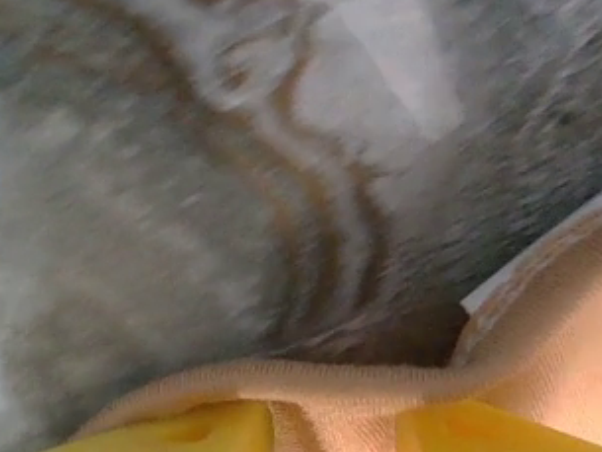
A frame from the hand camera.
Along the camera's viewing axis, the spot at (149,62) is 0.07 m out.
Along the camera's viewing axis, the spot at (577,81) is 0.08 m out.
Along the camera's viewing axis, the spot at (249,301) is 0.08 m out.
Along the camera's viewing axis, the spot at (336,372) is 0.09 m out.
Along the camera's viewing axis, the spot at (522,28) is 0.07 m out.
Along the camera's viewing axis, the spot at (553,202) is 0.09 m out.
